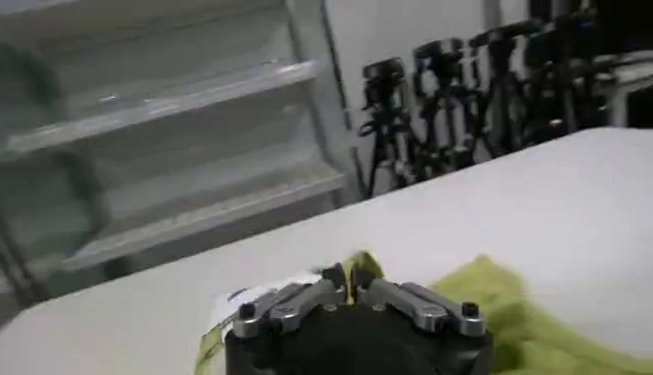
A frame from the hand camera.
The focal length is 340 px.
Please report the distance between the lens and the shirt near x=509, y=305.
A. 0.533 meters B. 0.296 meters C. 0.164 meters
B
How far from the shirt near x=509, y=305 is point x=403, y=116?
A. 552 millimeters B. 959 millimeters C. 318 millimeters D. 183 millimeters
B
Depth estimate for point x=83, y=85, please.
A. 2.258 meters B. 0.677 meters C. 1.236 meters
C
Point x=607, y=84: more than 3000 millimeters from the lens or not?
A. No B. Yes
A
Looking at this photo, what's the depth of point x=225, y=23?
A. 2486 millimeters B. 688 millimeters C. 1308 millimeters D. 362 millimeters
C
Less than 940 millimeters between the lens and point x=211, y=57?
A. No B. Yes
A
